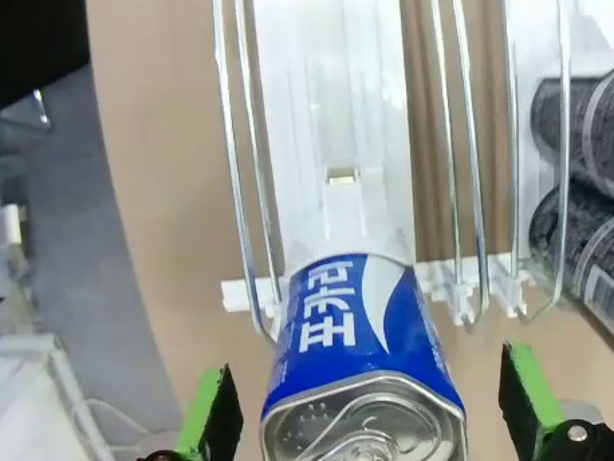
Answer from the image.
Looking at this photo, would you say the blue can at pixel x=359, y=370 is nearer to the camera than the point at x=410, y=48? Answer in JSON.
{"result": true}

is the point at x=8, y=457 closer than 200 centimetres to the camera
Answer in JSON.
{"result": true}

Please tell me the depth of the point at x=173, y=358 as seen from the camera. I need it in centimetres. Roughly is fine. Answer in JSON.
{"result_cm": 27}

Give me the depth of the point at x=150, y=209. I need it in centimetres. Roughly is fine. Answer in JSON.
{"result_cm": 25}

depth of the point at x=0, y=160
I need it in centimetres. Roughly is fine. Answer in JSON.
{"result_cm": 115}

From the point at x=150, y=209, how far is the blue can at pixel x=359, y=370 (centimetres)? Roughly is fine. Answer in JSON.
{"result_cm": 17}

